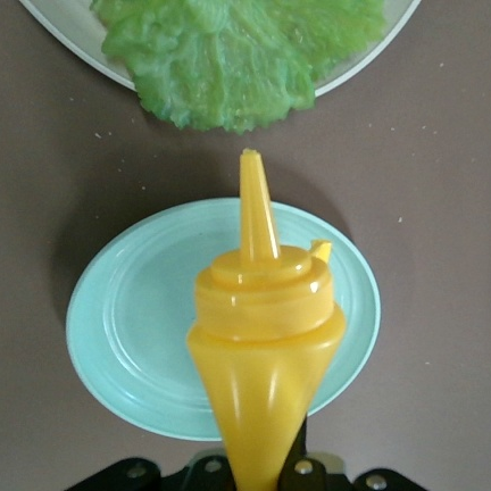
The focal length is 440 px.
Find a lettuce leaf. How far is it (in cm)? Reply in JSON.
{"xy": [239, 57], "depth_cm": 19.4}
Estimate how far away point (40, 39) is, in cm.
20.3
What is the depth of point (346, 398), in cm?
38.6
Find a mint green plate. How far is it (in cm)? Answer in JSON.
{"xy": [126, 341], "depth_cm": 29.2}
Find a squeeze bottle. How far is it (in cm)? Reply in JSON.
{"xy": [263, 341], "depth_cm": 11.8}
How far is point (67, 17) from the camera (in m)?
0.18
